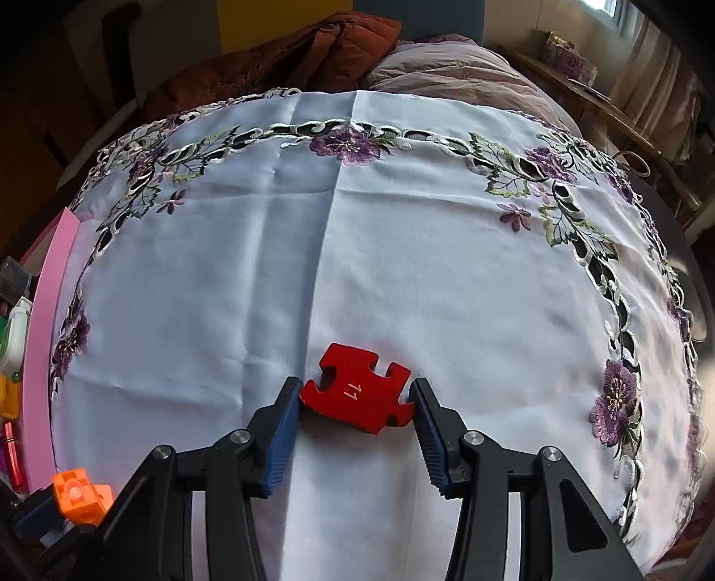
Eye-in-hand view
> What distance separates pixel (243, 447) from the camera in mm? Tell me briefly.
The camera sees pixel (243, 447) at a depth of 69 millimetres.
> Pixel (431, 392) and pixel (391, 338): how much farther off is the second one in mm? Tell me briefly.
How much farther pixel (391, 338) is than pixel (431, 392) from the camera: 28 millimetres.
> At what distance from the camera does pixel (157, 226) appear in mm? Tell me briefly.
Along the camera's viewing axis, pixel (157, 226) is 160 millimetres out.
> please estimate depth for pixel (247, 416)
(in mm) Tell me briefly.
Seen from the camera, pixel (247, 416) lies at a depth of 114 millimetres.
